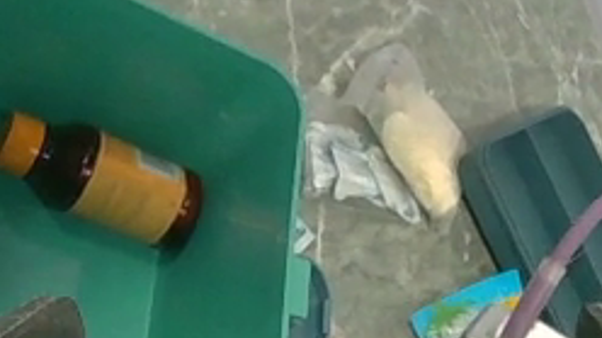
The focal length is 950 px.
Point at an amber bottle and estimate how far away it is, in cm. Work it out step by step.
Position in the image: (98, 171)
Edges: (0, 139), (196, 217)
Apparent size = sqrt((196 - 0)^2 + (217 - 139)^2) = 211 px
Actual size ≈ 10.1 cm
Depth = focal length * actual size / apparent size = 950 * 10.1 / 211 = 45.5 cm
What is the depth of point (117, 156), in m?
0.463
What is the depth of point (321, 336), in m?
0.428
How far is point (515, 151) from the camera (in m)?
0.728
